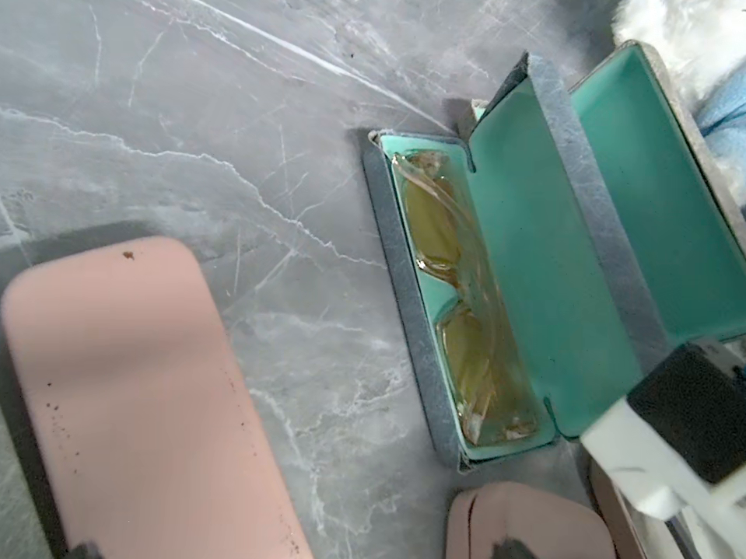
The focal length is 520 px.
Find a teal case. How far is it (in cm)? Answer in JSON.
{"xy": [626, 260], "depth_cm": 21.3}
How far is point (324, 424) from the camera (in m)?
0.225
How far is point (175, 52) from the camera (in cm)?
26.7
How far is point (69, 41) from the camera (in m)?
0.245
